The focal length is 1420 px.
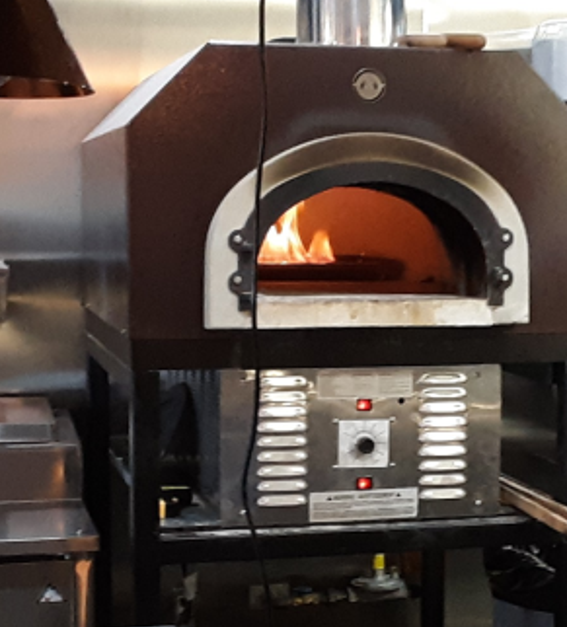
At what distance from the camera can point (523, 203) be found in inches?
106

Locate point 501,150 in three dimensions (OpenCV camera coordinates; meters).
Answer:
(0.41, -0.31, 2.67)

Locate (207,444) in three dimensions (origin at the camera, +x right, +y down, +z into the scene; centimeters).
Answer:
(-15, 26, 277)

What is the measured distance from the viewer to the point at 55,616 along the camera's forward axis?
120 inches

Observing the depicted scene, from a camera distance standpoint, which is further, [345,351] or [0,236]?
[0,236]

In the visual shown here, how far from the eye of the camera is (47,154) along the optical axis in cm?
378

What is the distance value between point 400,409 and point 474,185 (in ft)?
1.50

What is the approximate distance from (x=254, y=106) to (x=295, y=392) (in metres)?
0.54

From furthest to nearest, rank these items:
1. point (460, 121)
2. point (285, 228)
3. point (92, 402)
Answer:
1. point (92, 402)
2. point (285, 228)
3. point (460, 121)

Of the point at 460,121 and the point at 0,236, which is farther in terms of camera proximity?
the point at 0,236

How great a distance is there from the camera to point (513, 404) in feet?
10.6

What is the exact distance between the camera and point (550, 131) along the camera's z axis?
269cm

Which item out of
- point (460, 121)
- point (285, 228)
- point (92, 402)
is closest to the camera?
point (460, 121)

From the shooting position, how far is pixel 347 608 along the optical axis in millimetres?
3853

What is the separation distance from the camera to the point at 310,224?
318 centimetres

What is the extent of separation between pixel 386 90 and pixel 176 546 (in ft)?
3.03

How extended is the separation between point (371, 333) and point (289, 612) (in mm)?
1365

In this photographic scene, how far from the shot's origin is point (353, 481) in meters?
2.74

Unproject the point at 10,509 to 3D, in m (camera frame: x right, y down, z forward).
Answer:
(-0.60, 0.43, 3.17)

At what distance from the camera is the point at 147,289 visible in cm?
256

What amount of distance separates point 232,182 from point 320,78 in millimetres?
244

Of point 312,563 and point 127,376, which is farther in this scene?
point 312,563

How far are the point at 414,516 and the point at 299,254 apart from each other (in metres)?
0.69
